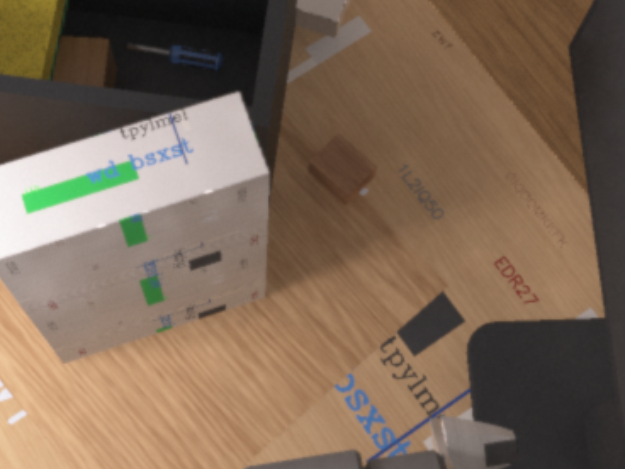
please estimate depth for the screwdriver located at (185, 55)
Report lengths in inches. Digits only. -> 41.5
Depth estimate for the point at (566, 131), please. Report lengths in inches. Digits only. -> 64.8
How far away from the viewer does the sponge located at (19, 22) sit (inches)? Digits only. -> 38.1
